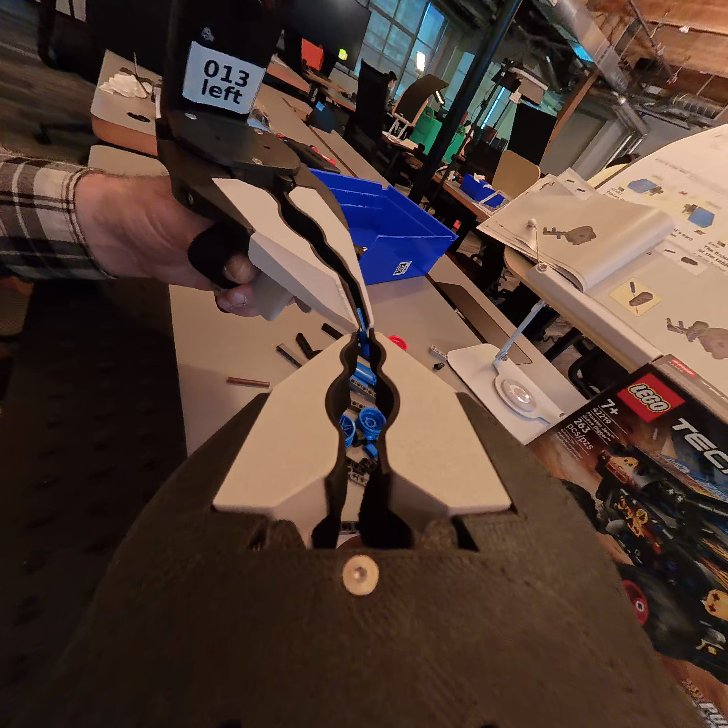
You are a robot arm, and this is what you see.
Who's closer to the camera, pixel 691,689 or pixel 305,401?
pixel 305,401

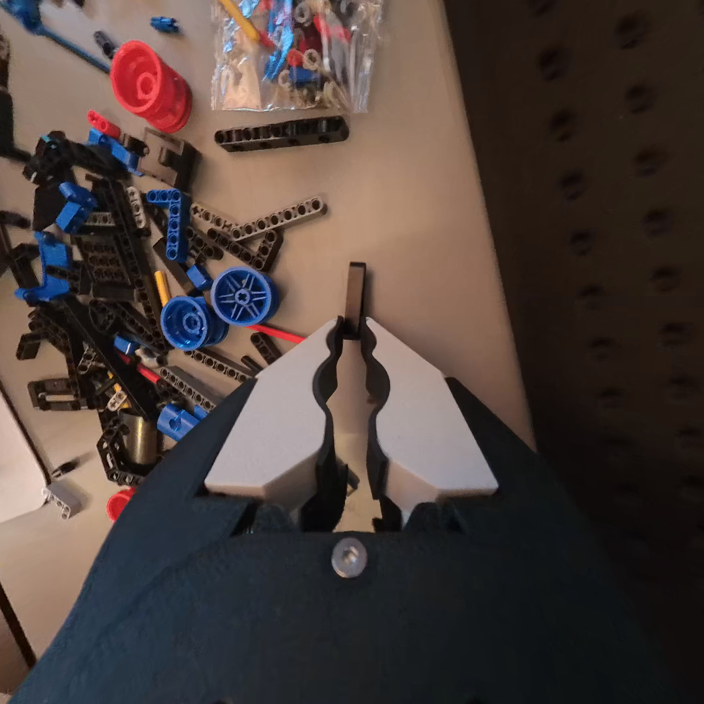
Who's closer to the camera, pixel 38,368 or pixel 488,417?
pixel 488,417

